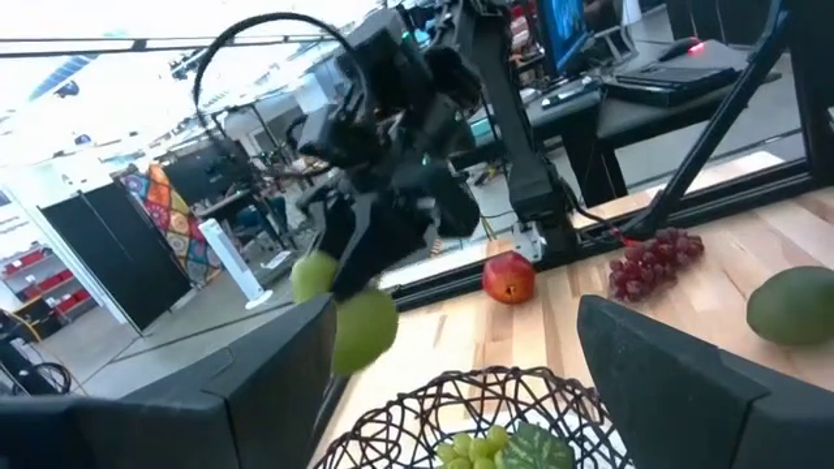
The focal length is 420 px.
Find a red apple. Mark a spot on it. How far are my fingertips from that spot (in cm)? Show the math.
Where the fingertips would meet: pixel (459, 312), depth ≈ 11.0 cm
Red apple: pixel (508, 269), depth ≈ 61.8 cm
Forward = object depth − fingertip depth = 61.8 − 11.0 = 50.8 cm
Right of the fingertips ≈ 11.9 cm
Down from the fingertips ≈ 2.6 cm
Total distance = √(forward² + right² + down²) = √(50.8² + 11.9² + 2.6²) = 52.2 cm
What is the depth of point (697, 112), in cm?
87.1
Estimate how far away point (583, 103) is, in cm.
98.8
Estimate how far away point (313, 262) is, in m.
0.32
